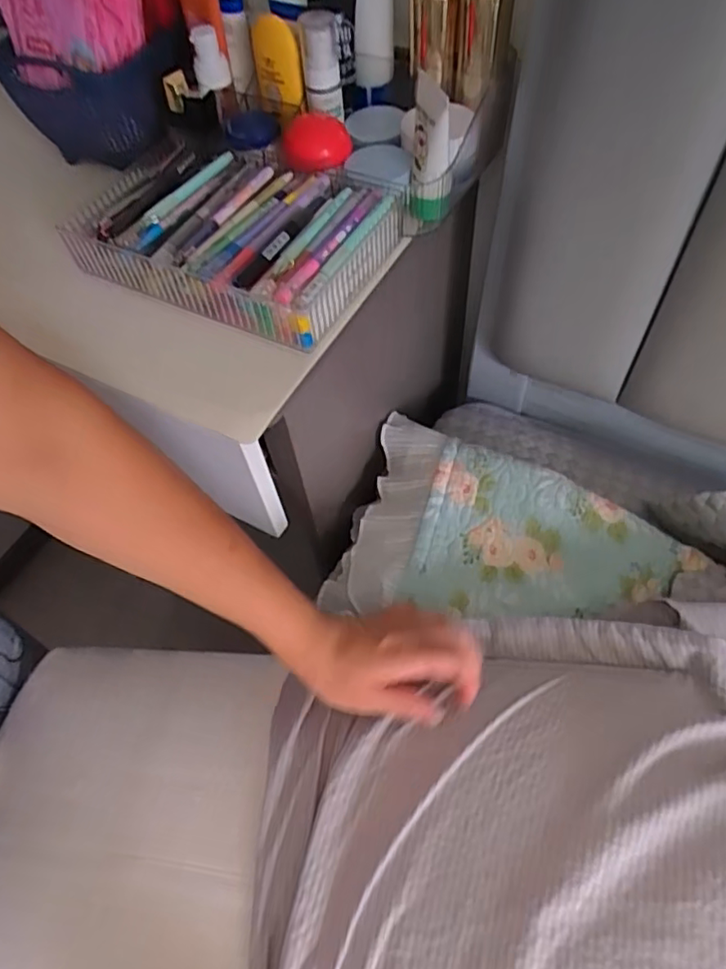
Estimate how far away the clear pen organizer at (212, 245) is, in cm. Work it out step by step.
Edges: (59, 230), (407, 241)
Physical span ≈ 30.3 cm
Span in the image = √((407 - 59)² + (241 - 230)²) = 348 px
Focal length ≈ 600 px
Depth = focal length · physical span / span in the image = 600 · 30.3 / 348 = 52.2 cm
